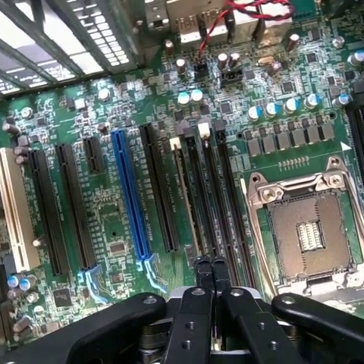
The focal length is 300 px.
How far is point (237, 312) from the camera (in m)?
0.098
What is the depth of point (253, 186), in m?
0.209
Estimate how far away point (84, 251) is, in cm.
20.6
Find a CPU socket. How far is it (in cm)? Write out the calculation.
Pixel: (309, 228)
Edge pixels: (299, 177), (322, 293)
Apparent size = sqrt((322 - 299)^2 + (293 - 177)^2) = 118 px
Physical size ≈ 8.1 cm
Depth = focal length * physical size / apparent size = 300 * 8.1 / 118 = 20.6 cm
